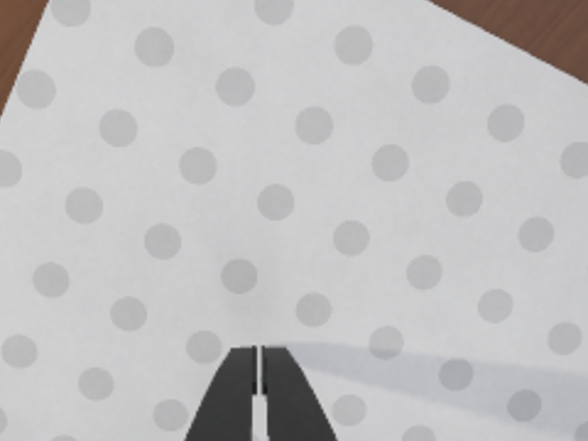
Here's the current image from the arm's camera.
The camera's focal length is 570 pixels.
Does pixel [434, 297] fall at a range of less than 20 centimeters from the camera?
Yes.
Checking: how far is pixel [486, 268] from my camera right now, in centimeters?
Around 16.6 centimeters.
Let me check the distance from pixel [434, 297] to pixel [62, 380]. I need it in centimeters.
Around 10.9 centimeters.
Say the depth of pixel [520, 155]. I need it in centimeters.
Around 15.9 centimeters.
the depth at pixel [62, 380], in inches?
Around 6.5 inches.
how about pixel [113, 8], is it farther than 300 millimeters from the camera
No.
